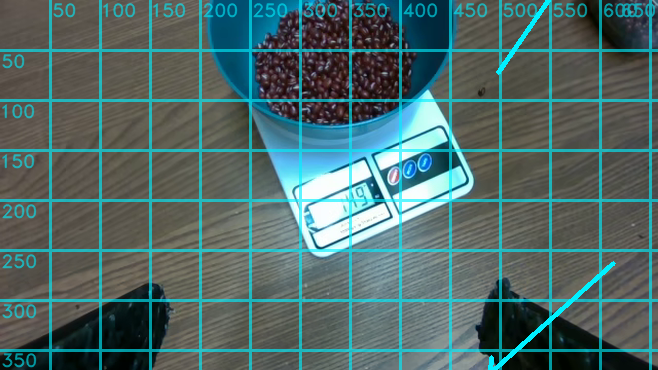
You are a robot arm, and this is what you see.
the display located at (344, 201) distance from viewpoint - 11.0 in
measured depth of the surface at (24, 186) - 12.0 in
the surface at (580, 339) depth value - 2.5 in
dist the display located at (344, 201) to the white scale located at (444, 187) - 3.4 in
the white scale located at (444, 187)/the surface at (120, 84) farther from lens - the surface at (120, 84)
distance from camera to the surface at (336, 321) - 10.7 in
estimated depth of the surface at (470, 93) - 12.6 in
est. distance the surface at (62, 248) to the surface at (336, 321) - 9.8 in
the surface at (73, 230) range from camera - 11.6 in
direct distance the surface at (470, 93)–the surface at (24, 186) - 16.8 in
